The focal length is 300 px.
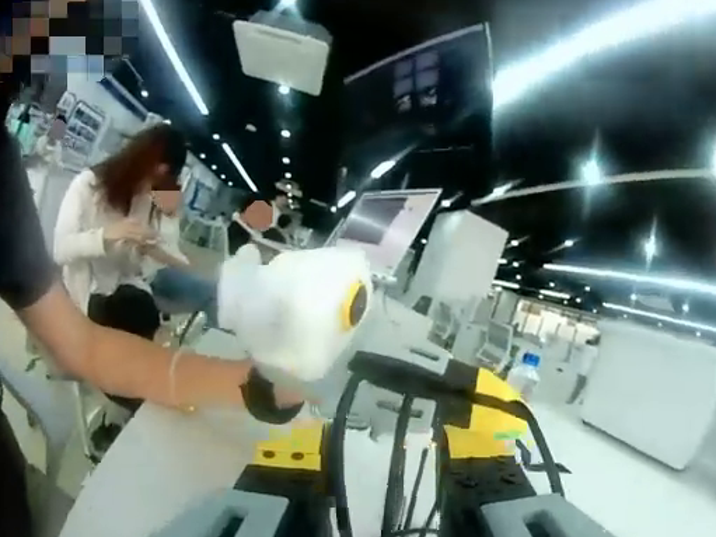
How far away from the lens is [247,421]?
0.254m

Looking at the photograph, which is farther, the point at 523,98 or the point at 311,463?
the point at 523,98

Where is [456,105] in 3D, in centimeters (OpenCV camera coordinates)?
(22.3, -39.7, 61.0)

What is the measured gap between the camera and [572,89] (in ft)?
5.535

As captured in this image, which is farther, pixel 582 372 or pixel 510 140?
pixel 510 140

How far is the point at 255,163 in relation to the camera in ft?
18.552

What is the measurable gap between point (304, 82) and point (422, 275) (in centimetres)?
378.4

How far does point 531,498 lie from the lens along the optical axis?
0.049m

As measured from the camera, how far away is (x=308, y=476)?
0.065 metres

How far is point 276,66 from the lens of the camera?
2400 mm

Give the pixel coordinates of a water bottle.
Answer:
[524,376]

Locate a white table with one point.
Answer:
(145, 480)

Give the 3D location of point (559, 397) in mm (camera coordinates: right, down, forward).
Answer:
(1787, 1158, 2026)

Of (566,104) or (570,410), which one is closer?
(570,410)

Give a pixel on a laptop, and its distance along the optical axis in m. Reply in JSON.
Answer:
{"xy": [388, 227], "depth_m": 0.749}

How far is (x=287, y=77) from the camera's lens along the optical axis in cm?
255.5

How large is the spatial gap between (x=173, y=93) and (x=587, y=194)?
20.068ft

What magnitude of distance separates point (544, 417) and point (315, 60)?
287.9cm

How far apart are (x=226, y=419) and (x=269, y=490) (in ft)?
0.765

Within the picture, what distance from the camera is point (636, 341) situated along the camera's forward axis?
0.436 meters
